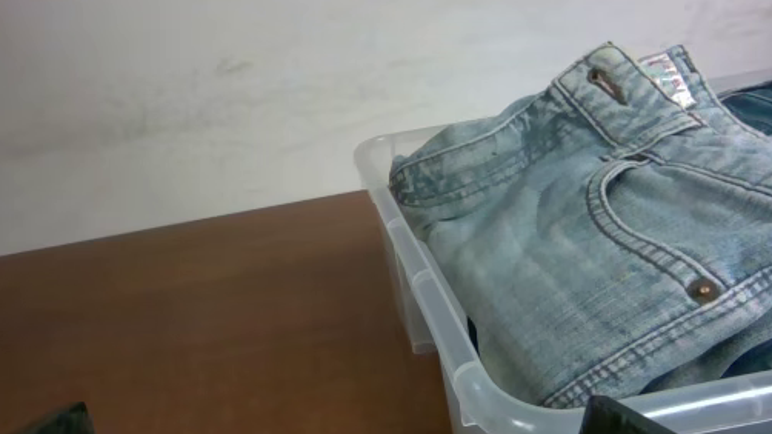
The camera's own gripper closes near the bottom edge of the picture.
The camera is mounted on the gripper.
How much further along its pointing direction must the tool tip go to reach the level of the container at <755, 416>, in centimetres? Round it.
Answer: 3 cm.
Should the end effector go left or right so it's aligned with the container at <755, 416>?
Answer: Right.
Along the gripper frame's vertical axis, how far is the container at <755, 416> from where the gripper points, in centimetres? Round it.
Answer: 3 cm down.
